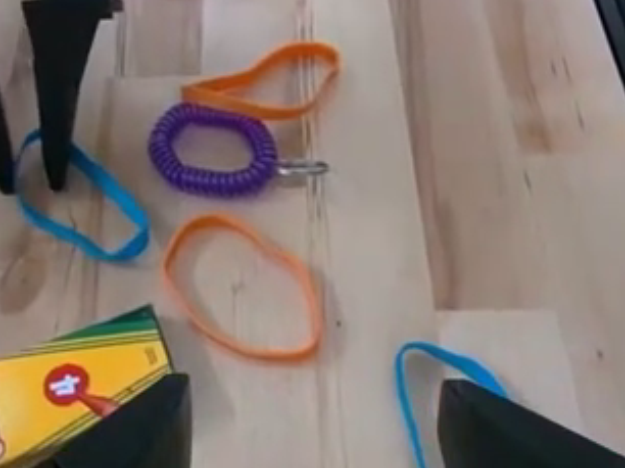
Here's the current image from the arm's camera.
Query: open gripper how much for the purple coil at (x=205, y=182)?
[1] 54 mm
[2] 85 mm
Result: [1]
Query: Please estimate how far the yellow crayon packet at (x=1, y=411) lies from the purple coil at (x=205, y=182).
[1] 70 mm
[2] 114 mm
Result: [2]
Query: Camera-wise, the purple coil at (x=205, y=182) or the yellow crayon packet, which is closer?
[1] the yellow crayon packet
[2] the purple coil
Result: [1]
